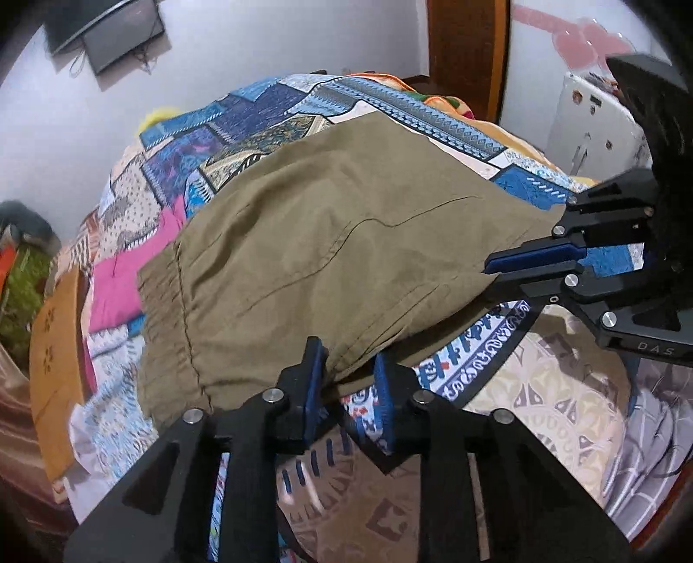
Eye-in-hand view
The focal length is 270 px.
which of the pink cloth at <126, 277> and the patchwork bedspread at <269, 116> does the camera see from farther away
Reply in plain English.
The patchwork bedspread.
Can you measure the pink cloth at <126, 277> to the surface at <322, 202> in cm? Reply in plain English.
Roughly 37.7 centimeters.
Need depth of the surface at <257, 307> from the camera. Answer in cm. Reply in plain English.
It's roughly 14.1 centimeters from the lens.
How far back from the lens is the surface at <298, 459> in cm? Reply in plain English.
It's 10.9 centimeters away.
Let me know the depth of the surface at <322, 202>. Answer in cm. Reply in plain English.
The surface at <322, 202> sits about 18.9 centimeters away.
